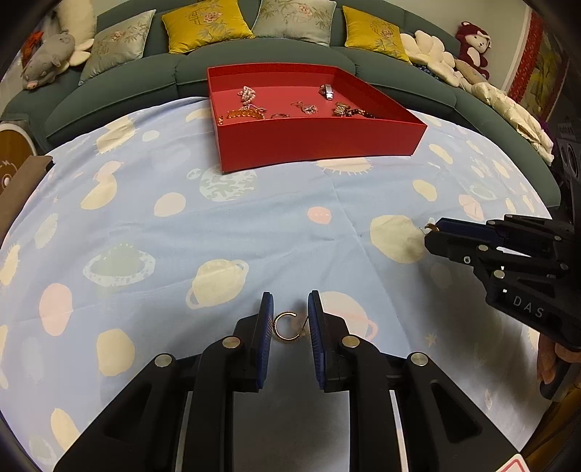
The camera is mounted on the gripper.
**Question:** Guess how far the blue planet-print cloth located at [182, 236] is from the lens. (in millimetres) Leave out the unit.
**Answer:** 153

**Question:** Which has the larger depth value, the spot at pixel [397, 390] or the spot at pixel [341, 214]?
**Answer:** spot at pixel [341, 214]

**Question:** Find out if the spot at pixel [466, 161] is farther than 630 millimetres from the camera
**Answer:** No.

**Question:** Quick one: depth of the spot at pixel [369, 109], in millimetres? Leave out the unit.
**Answer:** 294

**Question:** Based on this photo, what's the distance between the spot at pixel [154, 210] and the blue planet-print cloth located at [182, 236], in millimetres? Leave out the unit.
**Answer:** 43

**Question:** how about the spot at pixel [155, 147], is it farther than 160 millimetres from the camera
**Answer:** Yes.

